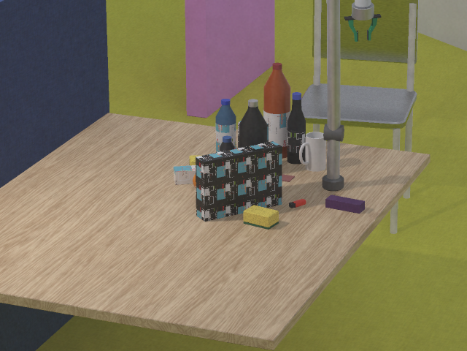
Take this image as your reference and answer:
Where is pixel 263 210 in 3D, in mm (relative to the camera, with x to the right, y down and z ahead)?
(90, 105, 5125)

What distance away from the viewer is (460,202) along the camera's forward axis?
7021mm

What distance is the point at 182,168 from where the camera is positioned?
214.49 inches

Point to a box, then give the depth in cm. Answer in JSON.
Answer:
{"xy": [238, 180], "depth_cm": 517.0}

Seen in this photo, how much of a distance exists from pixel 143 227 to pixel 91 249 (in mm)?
219

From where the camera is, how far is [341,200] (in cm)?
523.1

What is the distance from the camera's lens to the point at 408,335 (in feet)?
19.344

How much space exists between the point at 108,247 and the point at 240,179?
1.545 feet

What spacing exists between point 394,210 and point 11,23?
1.972 metres

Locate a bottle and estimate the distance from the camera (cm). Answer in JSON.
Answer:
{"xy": [295, 131], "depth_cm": 556.5}

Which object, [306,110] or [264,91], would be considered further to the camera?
[306,110]

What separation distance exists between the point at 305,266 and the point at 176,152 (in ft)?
3.312

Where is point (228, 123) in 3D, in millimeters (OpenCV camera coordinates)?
(-15, -170, 5620)

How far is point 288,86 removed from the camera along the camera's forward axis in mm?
5593

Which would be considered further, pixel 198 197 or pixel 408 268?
pixel 408 268

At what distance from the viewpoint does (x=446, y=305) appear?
611.7 cm

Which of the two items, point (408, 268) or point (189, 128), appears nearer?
point (189, 128)

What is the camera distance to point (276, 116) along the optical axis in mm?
5601

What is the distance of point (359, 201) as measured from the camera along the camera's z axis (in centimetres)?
522.5
